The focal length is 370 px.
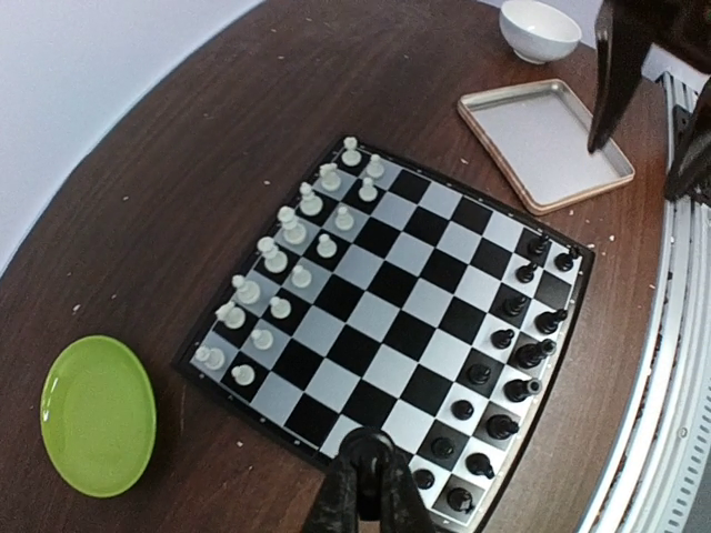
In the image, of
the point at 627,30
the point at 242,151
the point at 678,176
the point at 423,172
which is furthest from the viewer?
the point at 242,151

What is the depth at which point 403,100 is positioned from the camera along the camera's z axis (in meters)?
0.409

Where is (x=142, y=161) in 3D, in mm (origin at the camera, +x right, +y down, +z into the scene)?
(-274, -143, 391)

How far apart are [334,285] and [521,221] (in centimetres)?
18.2

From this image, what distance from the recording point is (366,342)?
0.288 metres

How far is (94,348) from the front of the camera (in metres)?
0.290

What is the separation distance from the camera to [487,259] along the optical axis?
31.1 cm

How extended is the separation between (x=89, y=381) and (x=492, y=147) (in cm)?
47.5

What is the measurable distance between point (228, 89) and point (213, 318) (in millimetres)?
318

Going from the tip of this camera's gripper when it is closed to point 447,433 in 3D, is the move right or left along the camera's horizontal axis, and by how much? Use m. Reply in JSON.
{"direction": "right", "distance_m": 0.060}

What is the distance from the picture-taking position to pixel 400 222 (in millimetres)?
327

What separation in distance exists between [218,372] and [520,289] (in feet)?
0.854

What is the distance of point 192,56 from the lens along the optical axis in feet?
1.553

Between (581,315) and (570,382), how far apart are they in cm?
6.4

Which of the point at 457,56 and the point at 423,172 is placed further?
the point at 457,56

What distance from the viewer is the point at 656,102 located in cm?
42.7

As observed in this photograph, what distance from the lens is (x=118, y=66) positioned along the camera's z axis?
0.398 meters

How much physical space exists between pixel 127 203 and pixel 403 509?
43.5 centimetres

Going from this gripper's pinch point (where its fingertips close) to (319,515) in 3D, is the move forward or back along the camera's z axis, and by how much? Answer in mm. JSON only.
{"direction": "back", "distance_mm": 29}

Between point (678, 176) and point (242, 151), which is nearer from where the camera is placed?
point (678, 176)

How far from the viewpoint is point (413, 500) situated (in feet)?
0.226

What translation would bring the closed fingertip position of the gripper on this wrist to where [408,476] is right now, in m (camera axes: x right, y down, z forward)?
(0.009, -0.006, -0.014)

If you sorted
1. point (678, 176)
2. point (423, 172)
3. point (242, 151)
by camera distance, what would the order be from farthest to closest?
point (242, 151) > point (423, 172) > point (678, 176)

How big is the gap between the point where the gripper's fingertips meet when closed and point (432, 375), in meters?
0.191

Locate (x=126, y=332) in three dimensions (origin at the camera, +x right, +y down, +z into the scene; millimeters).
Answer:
(-232, 53, 311)

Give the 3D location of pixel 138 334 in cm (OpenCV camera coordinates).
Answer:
(-21.6, 5.4, 31.0)

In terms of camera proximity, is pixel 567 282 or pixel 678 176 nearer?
pixel 678 176
